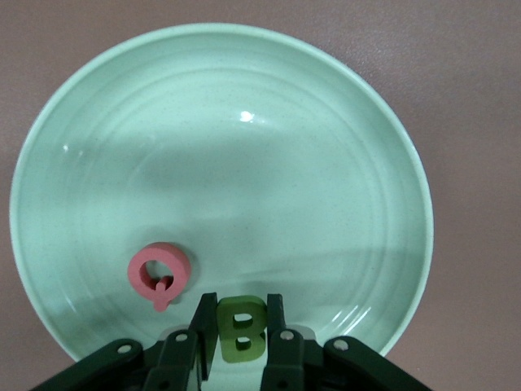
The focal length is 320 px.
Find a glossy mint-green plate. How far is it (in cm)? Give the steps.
Position in the image: (226, 142)
Edge pixels: (12, 194), (427, 186)
Apparent span = sqrt((427 - 12)**2 + (194 - 186)**2) = 415 px
Physical span ~ 18.6 cm
Distance from the camera = focal length * physical span / apparent span = 320 * 18.6 / 415 = 14.3 cm
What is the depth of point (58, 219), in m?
0.159
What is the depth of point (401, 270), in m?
0.156
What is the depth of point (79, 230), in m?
0.166
